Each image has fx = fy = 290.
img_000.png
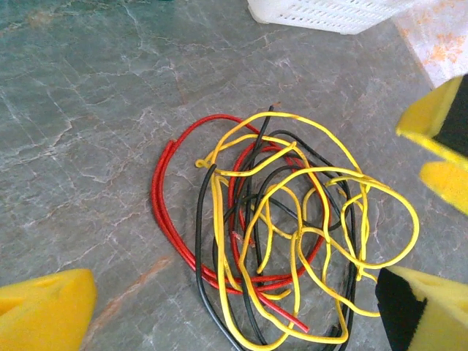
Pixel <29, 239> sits 0.135 meters from the camera.
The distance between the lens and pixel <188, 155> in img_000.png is 0.196 meters.
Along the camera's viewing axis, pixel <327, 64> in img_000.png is 0.336 meters out.
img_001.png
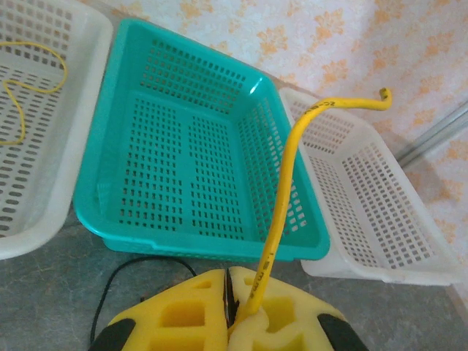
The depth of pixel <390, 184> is 0.545 meters.
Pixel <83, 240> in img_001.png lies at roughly 0.300 meters from the camera.
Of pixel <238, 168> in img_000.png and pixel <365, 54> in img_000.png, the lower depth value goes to pixel <238, 168> in img_000.png.
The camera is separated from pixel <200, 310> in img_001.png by 0.071 meters.
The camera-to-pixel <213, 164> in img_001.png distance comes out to 0.460 meters.
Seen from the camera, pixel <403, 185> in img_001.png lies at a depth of 0.527 meters.
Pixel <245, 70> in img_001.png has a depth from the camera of 0.493 meters.
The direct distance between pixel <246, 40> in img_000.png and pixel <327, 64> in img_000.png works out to 0.116 meters.
